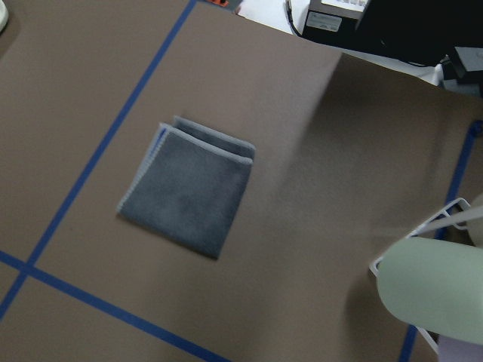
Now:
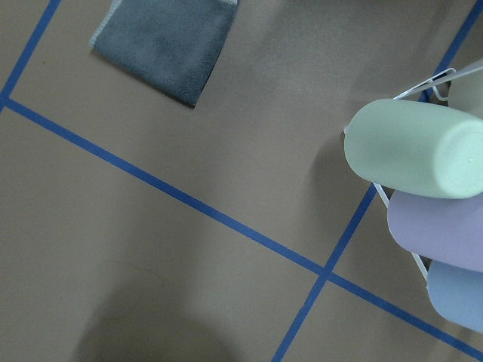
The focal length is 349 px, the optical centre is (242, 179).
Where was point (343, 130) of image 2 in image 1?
[369, 269]
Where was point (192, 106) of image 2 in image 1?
[216, 258]
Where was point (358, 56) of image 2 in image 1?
[369, 196]
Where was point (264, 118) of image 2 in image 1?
[289, 264]
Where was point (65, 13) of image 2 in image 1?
[93, 183]
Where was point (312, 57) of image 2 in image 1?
[326, 201]
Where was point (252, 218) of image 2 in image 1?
out of view
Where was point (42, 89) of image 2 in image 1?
[68, 255]
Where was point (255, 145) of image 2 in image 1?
[283, 293]
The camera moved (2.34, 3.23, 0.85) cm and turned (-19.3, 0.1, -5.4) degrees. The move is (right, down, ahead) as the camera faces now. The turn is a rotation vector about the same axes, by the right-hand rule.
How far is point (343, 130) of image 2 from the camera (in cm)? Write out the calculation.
Same point in image 1: (369, 269)
Lens distortion: small
Corrected for the turn = (369, 269) rotated by (19.3, -0.1, 5.4) degrees = (361, 161)
Disparity in y = 161 − 130 = 31 px
Pixels from centre = 161 − 179 = -18 px
Depth = (focal length × move down − pixels from centre × move ahead) ÷ disparity = (349 × 3.23 − (-18) × 0.85) ÷ 31 = (1127.27 − (-15.3)) ÷ 31 = 1142.57 ÷ 31 = 36.9 cm
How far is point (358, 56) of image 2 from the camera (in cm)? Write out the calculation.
Same point in image 1: (369, 196)
Lens distortion: small
Corrected for the turn = (369, 196) rotated by (19.3, -0.1, 5.4) degrees = (376, 88)
Disparity in y = 88 − 56 = 32 px
Pixels from centre = 88 − 179 = -91 px
Depth = (focal length × move down − pixels from centre × move ahead) ÷ disparity = (349 × 3.23 − (-91) × 0.85) ÷ 32 = (1127.27 − (-77.35)) ÷ 32 = 1204.62 ÷ 32 = 37.6 cm
